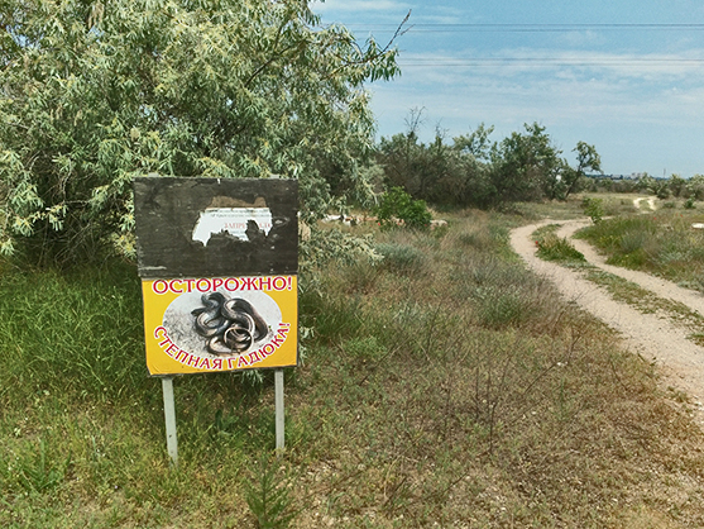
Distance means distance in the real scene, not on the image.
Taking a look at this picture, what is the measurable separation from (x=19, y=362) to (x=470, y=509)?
325 centimetres

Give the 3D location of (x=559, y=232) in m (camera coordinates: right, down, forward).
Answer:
(8.77, -1.36, 20.13)

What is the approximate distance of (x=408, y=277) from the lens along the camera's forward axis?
26.2 feet

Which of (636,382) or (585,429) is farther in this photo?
(636,382)

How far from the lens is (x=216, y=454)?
9.83 ft

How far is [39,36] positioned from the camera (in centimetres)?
511

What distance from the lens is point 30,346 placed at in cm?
358

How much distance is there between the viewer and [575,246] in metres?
15.9

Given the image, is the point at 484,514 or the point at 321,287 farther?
the point at 321,287

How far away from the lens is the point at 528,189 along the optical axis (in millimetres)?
30495

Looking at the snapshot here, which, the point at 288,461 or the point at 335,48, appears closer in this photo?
the point at 288,461

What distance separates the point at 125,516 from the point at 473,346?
3.54m

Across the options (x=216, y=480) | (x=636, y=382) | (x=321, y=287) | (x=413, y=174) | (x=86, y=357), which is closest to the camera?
(x=216, y=480)

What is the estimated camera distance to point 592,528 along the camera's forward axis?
9.12ft

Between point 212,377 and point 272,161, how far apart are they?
182cm

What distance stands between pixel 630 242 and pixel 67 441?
13.6 meters

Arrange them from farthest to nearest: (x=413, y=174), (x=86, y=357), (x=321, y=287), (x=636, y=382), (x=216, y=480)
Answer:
(x=413, y=174) > (x=321, y=287) > (x=636, y=382) > (x=86, y=357) > (x=216, y=480)

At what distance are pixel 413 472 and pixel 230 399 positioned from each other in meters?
1.52

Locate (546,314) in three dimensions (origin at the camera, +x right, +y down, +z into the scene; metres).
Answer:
(2.55, 0.65, 6.23)

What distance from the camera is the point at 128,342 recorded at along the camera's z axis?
3.64 metres

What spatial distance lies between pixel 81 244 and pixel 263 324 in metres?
3.13

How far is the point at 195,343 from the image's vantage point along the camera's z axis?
2888 mm

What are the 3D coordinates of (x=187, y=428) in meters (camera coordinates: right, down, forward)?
(-1.09, 1.08, 3.19)
